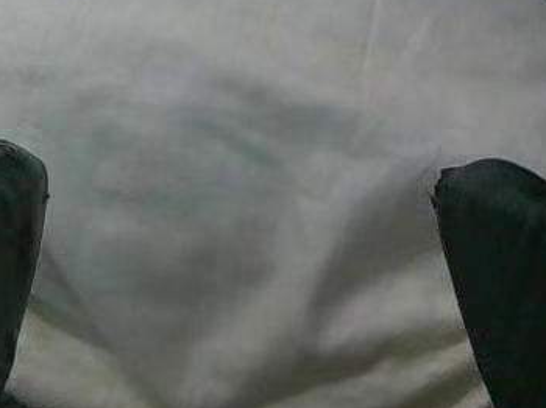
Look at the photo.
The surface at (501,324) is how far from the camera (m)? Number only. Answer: 0.090
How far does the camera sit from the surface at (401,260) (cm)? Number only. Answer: 21.6
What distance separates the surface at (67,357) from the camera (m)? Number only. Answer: 0.241
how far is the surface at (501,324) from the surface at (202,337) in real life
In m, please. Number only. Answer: 0.150
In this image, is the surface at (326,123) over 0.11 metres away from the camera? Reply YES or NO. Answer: YES.
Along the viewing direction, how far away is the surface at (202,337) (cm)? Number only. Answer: 22.6
